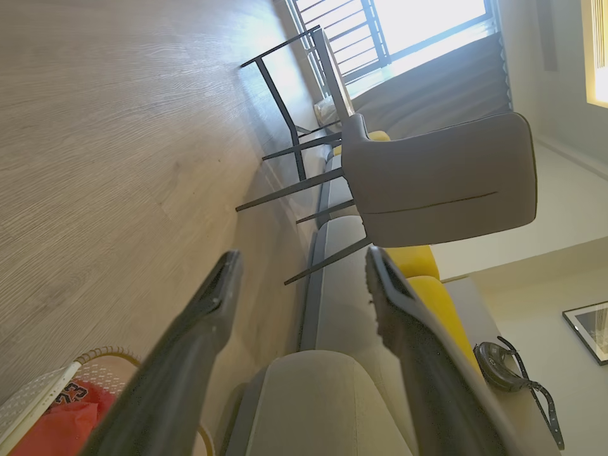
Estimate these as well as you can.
Need depth of the point at <491, 298> from the camera. Use feet.
Answer: 8ft
The point at <401, 92> is how far from the camera? Use feet.
Answer: 10ft
How far are the point at <98, 237> and the point at <182, 49> from each other? Use feet.
Answer: 3ft
